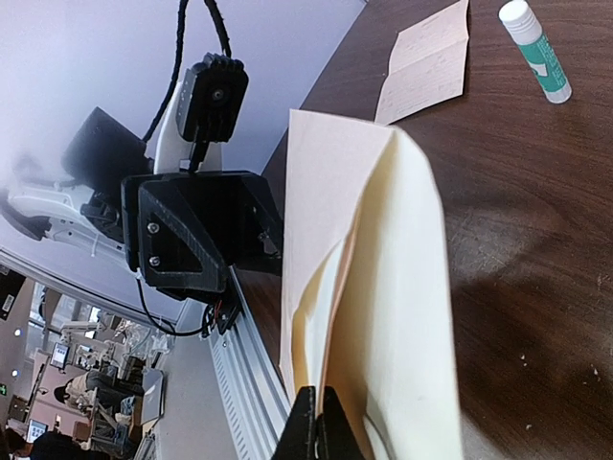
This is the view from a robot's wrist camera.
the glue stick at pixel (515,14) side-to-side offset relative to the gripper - 5in to the right
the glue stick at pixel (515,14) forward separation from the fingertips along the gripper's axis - 5in
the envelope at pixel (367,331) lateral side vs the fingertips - right
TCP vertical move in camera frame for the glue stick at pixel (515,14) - up
